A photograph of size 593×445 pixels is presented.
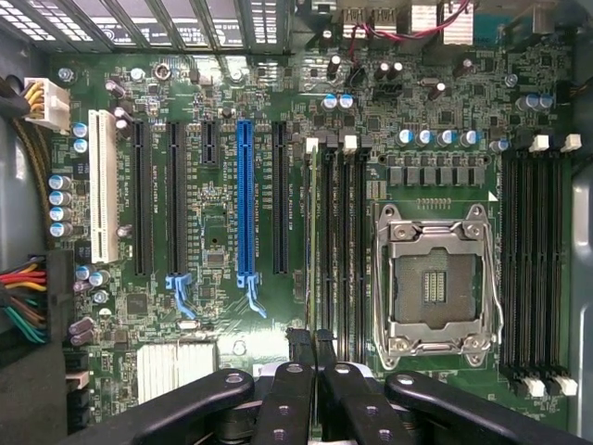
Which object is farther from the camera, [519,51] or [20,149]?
[519,51]

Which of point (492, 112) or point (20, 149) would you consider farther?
point (492, 112)

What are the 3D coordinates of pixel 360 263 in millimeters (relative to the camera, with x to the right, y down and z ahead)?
(40, 23, 224)

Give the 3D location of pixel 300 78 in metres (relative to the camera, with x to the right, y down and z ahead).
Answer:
(0.003, -0.090, 0.221)

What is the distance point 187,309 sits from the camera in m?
0.211

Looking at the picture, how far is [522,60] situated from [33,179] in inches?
12.02

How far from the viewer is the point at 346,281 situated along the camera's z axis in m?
0.224

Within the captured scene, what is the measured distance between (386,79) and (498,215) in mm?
111

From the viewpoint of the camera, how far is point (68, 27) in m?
0.186

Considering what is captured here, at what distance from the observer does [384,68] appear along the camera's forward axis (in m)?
0.211

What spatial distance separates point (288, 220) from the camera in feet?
0.729

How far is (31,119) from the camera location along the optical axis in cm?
19.0

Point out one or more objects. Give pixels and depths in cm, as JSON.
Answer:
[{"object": "thin green ram", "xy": [309, 242], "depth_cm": 21.8}, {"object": "processor socket", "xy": [435, 283], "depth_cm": 22.6}]

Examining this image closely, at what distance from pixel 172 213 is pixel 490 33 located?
0.725 feet

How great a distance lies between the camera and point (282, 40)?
0.669 feet

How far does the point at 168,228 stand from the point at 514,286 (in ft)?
0.715

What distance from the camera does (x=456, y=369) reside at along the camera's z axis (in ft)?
0.756
